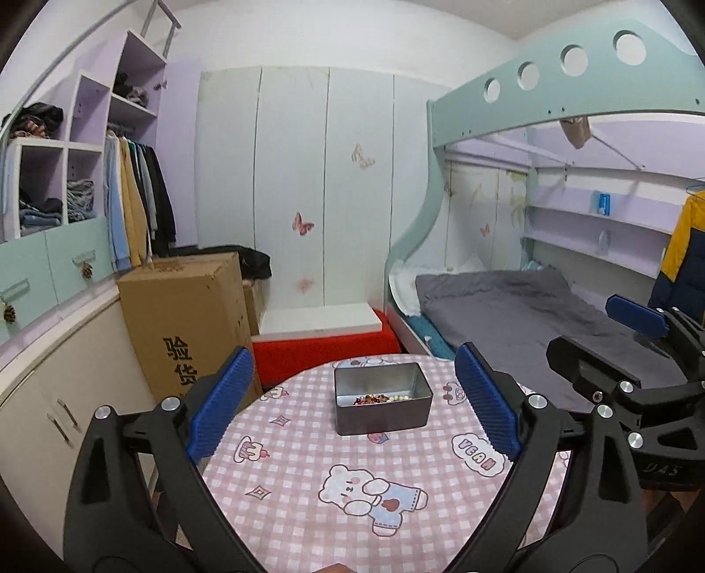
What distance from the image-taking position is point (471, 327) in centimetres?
108.3

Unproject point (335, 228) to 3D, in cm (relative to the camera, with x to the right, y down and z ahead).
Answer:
(-10.8, -24.3, 153.2)

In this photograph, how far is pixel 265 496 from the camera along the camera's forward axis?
0.240m

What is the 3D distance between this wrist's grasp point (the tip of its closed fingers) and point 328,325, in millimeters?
1277

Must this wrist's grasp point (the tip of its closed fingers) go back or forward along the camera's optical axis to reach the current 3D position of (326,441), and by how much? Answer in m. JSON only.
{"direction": "forward", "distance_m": 0.215}

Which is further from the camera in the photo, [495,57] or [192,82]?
[495,57]

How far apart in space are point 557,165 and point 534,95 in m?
1.104

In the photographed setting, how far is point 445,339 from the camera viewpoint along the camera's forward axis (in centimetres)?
111.8

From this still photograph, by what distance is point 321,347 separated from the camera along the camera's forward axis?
130.0cm

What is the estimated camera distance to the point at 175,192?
1.203 meters

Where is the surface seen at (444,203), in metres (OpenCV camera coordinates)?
(0.565, -0.425, 1.615)

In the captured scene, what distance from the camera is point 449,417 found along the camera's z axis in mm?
382

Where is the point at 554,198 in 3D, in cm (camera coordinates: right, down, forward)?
(140.1, -51.6, 149.3)

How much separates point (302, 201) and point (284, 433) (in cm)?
128.0

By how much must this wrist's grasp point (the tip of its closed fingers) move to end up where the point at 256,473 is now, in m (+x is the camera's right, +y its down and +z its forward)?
(-0.132, 0.237, 0.144)

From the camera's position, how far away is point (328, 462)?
1.008 ft

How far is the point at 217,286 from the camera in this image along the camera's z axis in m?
0.790

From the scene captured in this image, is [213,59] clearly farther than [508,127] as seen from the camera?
Yes

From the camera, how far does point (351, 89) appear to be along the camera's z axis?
132.6cm

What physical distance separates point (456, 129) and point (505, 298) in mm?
922

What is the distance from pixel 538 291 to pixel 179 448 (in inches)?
67.88

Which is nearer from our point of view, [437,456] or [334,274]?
[437,456]

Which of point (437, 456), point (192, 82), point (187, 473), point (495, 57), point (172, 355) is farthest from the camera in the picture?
point (495, 57)

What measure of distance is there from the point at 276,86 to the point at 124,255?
3.851 ft

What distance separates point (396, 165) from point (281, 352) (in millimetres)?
1199

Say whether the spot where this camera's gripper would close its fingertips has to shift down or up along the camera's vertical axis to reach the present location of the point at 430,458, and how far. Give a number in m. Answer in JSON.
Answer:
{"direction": "down", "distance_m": 0.227}

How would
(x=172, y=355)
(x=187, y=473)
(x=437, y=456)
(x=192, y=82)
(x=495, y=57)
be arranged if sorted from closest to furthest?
1. (x=187, y=473)
2. (x=437, y=456)
3. (x=172, y=355)
4. (x=192, y=82)
5. (x=495, y=57)
